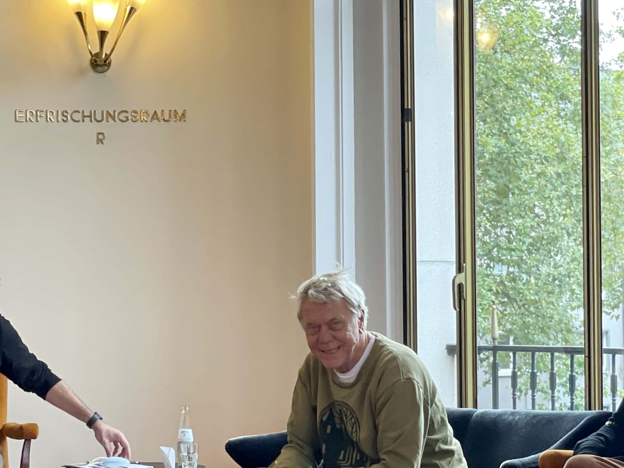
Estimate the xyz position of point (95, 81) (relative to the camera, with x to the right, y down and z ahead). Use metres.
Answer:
(-0.95, -0.67, 5.62)

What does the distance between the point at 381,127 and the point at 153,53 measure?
3.48ft

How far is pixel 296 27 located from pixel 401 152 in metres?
0.73

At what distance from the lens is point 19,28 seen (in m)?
5.60

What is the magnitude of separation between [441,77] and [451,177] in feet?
1.41

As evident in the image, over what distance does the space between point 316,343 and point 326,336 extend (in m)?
0.05

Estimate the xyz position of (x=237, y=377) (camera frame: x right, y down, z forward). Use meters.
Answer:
(-0.33, 0.63, 5.55)

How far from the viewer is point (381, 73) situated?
5.59 meters

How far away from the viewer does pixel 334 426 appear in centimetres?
405

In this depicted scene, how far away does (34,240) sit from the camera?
18.2ft

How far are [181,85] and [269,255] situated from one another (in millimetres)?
848

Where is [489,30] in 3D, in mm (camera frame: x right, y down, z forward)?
(730, -841, 5205)

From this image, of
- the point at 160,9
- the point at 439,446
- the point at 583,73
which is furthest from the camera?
the point at 160,9

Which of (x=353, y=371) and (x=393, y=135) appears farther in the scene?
(x=393, y=135)

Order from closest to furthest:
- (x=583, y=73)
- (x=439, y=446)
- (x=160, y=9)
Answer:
(x=439, y=446) → (x=583, y=73) → (x=160, y=9)

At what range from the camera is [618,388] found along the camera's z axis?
4631 millimetres

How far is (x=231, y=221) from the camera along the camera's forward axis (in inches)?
221

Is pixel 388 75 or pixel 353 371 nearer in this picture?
pixel 353 371

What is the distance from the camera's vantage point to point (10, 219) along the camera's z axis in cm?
552

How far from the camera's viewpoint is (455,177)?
5.33 meters

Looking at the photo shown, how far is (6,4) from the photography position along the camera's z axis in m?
5.59

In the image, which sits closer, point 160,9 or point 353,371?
point 353,371

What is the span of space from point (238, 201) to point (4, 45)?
121cm
